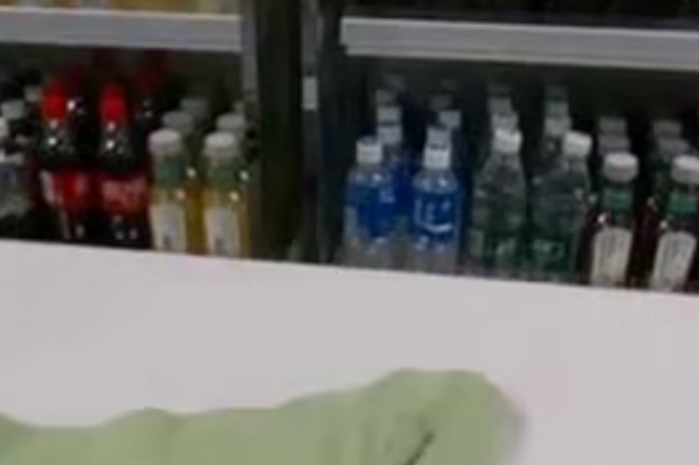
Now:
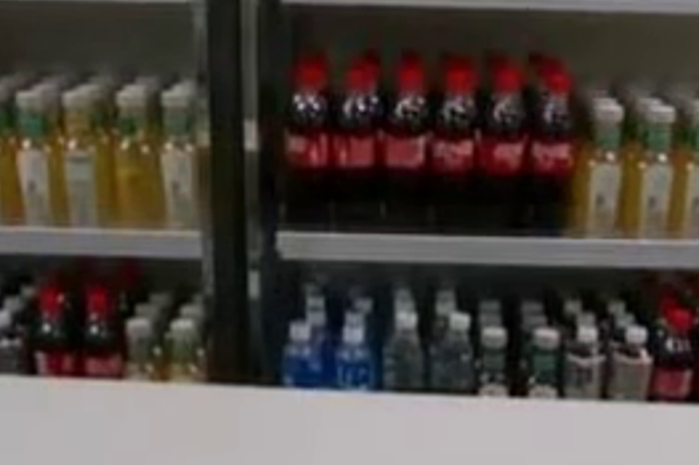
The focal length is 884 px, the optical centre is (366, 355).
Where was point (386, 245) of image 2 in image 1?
[485, 38]
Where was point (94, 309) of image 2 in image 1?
[110, 118]
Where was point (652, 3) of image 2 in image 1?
out of view
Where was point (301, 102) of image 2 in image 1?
out of view
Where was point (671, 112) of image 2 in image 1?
out of view
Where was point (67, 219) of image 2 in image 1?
out of view
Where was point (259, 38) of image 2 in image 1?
out of view
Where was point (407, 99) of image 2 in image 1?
out of view
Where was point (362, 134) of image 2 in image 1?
out of view
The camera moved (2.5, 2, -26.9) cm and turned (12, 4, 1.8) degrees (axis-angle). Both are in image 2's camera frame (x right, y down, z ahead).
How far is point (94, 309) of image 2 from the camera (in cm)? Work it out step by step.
Match in image 1: (110, 118)
Lens distortion: small
Without the rotation = (110, 118) rotated by (-12, -4, -1.8) degrees = (47, 314)
Parallax in x = 47 - 94 = -47 px
Pixels from centre = 47 - 366 = -319 px
Depth = (focal length * move right - pixels from centre * move ahead) / parallax = (884 * 2.5 - (-319) * (-26.9)) / (-47) = (2210 - 8581.1) / (-47) = -6371.1 / (-47) = 135.6 cm
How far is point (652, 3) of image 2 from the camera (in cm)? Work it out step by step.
Match in image 1: out of view, so can't triangulate
Depth by eye ≈ 117.9 cm
